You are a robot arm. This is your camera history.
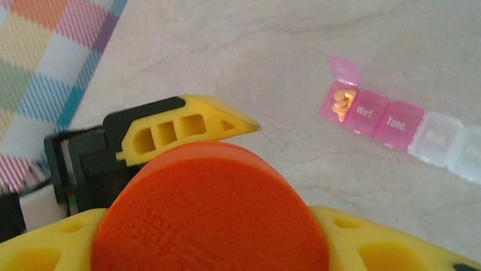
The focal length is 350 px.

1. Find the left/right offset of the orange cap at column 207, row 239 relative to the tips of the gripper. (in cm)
0.1 centimetres right
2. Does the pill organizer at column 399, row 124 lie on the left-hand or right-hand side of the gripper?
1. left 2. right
2
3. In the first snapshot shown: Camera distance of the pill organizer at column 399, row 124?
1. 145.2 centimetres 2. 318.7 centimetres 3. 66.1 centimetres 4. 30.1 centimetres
4
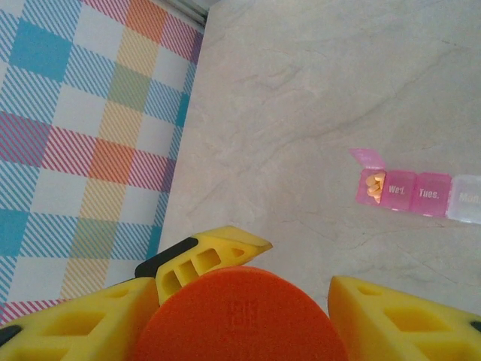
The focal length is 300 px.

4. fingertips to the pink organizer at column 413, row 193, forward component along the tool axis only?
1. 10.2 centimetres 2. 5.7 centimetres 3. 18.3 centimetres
3
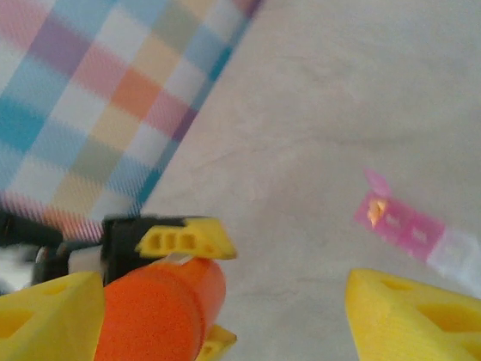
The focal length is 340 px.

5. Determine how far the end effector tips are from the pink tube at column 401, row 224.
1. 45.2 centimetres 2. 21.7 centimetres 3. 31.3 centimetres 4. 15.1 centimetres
3
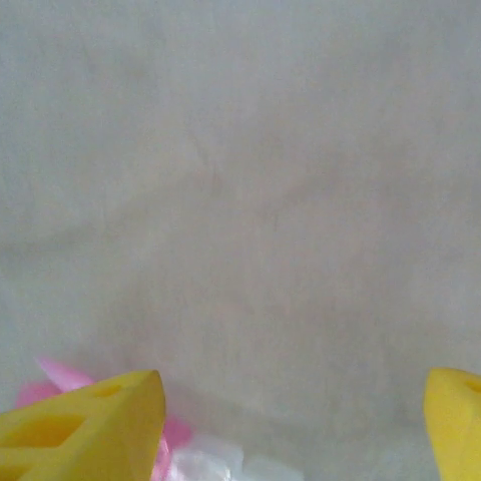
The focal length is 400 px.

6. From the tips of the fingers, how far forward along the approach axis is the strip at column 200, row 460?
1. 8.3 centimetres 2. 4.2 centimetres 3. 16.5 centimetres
2
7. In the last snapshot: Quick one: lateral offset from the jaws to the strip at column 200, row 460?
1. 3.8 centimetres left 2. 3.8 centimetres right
1
